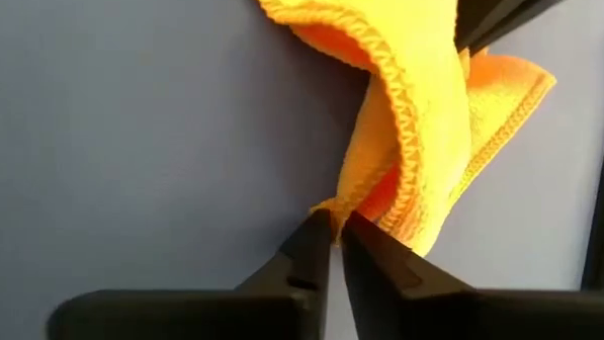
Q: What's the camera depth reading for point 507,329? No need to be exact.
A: 35 millimetres
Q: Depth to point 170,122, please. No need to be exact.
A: 79 millimetres
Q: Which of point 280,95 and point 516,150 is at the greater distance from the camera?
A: Point 516,150
